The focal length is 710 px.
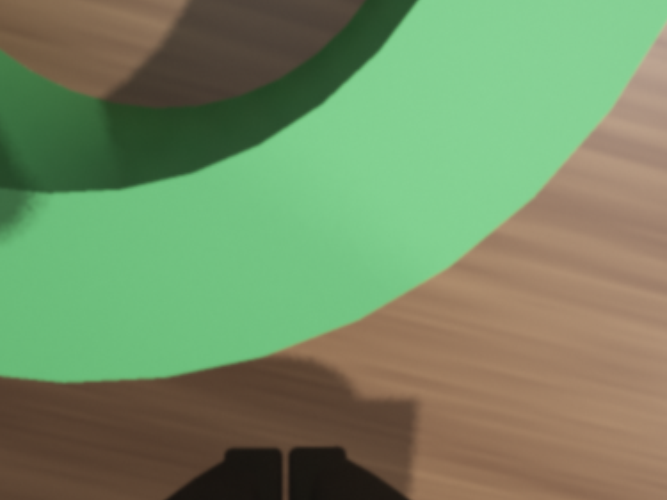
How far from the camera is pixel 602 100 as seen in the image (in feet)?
0.203

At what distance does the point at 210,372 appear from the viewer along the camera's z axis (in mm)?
124

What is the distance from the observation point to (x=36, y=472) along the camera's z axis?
0.428 ft

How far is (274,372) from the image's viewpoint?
125 millimetres

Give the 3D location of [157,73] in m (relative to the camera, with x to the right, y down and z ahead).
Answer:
(-0.027, -0.027, 0.106)

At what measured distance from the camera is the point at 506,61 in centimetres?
6.0

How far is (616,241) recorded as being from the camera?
11.8cm

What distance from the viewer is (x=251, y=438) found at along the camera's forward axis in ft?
0.425

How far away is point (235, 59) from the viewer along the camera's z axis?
0.106 metres

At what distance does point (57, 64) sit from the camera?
0.344 feet
